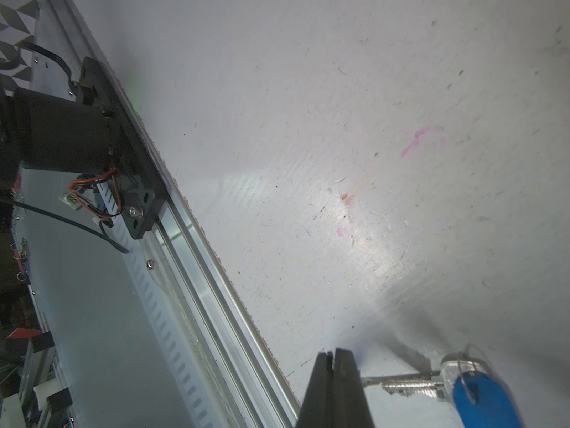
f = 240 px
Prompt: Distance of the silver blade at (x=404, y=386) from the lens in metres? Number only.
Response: 0.114

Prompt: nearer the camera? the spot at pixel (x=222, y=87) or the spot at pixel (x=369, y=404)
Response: spot at pixel (x=369, y=404)

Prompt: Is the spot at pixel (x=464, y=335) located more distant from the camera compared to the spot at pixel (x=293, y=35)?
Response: no

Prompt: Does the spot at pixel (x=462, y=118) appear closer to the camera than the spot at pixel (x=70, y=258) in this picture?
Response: yes

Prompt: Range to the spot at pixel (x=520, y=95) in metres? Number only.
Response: 0.083

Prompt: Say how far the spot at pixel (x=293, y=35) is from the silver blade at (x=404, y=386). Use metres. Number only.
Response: 0.187

